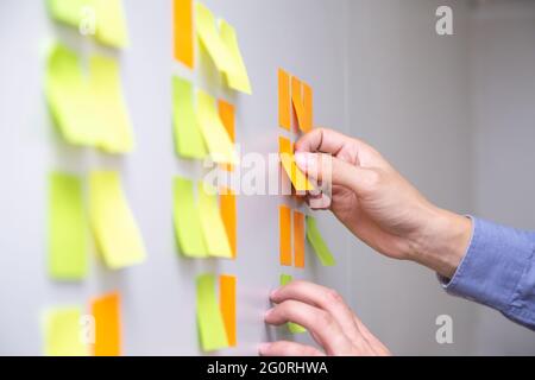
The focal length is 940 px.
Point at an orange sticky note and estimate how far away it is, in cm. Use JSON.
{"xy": [228, 305], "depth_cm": 92.2}
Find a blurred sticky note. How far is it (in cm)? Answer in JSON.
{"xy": [67, 228], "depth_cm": 72.3}
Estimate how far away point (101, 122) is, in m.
0.748
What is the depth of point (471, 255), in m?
1.086
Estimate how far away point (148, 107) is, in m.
0.812
